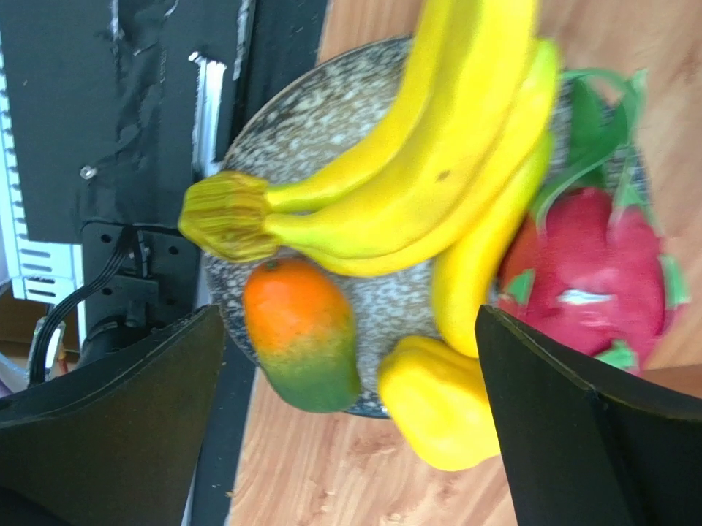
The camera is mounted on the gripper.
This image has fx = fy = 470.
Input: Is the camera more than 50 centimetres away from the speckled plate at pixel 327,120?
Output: No
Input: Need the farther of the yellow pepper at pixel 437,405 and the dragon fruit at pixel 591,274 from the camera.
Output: That would be the yellow pepper.
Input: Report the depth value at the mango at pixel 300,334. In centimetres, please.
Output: 26.9 centimetres from the camera.
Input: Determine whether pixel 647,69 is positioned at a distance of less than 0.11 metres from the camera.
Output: No
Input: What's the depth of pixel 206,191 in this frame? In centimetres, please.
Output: Roughly 23.8 centimetres from the viewpoint.
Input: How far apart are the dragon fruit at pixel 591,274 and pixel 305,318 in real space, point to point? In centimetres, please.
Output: 15.0 centimetres or so.
